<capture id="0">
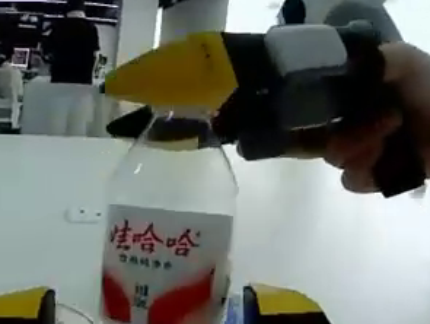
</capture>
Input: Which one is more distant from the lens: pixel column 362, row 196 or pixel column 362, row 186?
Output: pixel column 362, row 196
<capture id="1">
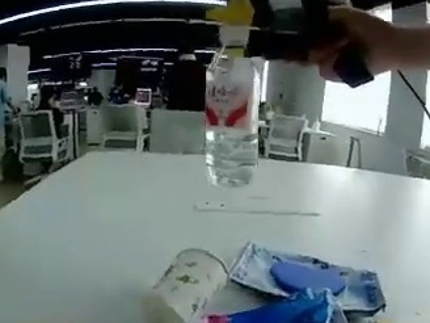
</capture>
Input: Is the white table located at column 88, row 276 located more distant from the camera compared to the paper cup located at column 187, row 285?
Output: Yes.
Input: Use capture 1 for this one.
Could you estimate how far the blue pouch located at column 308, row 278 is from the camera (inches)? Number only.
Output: 13.2
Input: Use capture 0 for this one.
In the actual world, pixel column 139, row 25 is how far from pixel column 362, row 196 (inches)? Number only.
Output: 219.6
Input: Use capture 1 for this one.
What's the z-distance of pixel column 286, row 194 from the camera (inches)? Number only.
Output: 28.9
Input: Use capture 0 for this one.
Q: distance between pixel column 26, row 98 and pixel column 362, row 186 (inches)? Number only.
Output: 51.3
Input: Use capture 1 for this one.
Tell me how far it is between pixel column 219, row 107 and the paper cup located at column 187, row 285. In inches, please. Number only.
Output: 7.0
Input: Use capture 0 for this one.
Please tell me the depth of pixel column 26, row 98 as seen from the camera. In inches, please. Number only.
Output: 43.3
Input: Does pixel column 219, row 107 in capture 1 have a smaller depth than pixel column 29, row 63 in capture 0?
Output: Yes.
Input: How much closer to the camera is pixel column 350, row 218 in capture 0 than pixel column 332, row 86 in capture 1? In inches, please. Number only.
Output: 134.9
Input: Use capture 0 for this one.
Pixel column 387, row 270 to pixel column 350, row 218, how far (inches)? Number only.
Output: 9.5
